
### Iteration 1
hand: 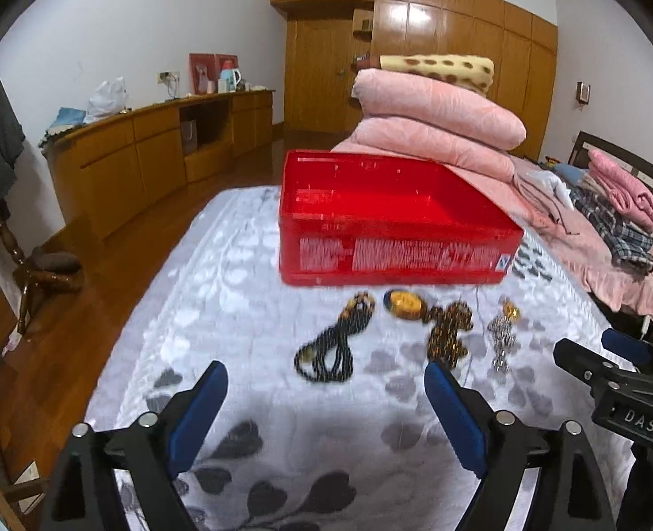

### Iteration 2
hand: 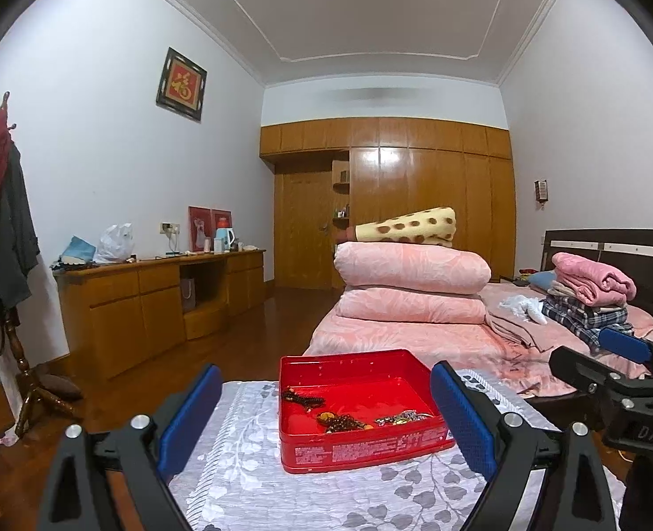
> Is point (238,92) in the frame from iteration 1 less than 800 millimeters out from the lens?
No.
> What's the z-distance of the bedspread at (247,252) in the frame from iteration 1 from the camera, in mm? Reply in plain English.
The depth is 274 millimeters.
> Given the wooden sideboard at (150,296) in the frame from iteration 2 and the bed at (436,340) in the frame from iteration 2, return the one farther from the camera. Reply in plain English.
The wooden sideboard is deeper.
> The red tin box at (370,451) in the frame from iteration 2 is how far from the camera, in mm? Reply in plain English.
Estimated at 267 millimeters.
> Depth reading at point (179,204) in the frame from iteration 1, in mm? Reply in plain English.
It's roughly 1452 millimeters from the lens.
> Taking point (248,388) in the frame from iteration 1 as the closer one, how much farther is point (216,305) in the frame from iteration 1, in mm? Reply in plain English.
56 millimeters.
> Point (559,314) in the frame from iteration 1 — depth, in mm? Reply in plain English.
It's about 225 millimeters away.
